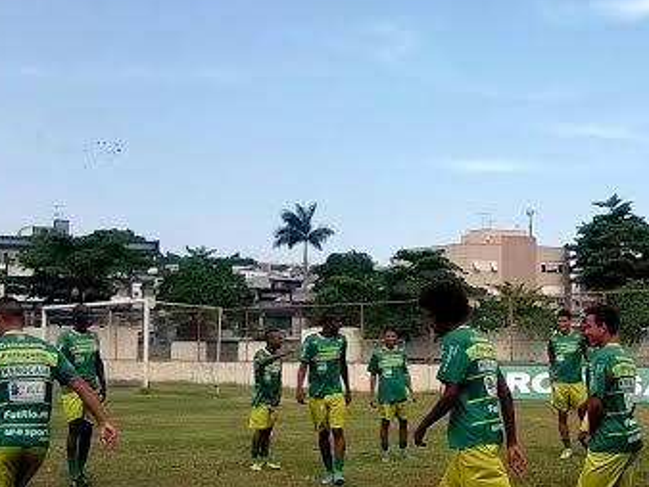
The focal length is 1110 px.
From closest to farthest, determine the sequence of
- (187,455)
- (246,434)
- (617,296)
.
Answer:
(187,455) → (246,434) → (617,296)

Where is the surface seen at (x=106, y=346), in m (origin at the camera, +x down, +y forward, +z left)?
(4.27, 46.44, 8.98)

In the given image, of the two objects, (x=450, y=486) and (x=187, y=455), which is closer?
(x=450, y=486)

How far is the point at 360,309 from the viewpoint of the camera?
3741 cm

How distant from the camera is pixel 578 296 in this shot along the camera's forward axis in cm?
3119

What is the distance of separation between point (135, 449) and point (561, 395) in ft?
23.3

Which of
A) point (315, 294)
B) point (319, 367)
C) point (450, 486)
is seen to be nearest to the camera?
point (450, 486)

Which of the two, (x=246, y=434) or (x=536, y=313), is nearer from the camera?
(x=246, y=434)

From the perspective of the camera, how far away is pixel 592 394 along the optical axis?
8213mm

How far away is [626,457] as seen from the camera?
8.14 metres

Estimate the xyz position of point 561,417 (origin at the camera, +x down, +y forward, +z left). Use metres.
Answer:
(2.67, 16.73, -3.64)

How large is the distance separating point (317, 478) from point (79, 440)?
10.1ft

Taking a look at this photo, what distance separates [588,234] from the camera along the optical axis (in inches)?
2533

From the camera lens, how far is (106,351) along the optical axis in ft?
153

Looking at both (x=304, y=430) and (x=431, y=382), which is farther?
(x=431, y=382)

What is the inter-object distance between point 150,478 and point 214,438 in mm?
5896

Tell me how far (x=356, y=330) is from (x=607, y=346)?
3010 cm

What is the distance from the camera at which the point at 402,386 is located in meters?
16.8

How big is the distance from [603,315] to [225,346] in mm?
35057

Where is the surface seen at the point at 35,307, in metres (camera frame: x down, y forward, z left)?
(3.61, 62.72, 15.97)

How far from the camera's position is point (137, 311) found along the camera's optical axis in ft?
149

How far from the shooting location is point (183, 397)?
3537 centimetres

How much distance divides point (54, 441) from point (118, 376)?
82.9ft
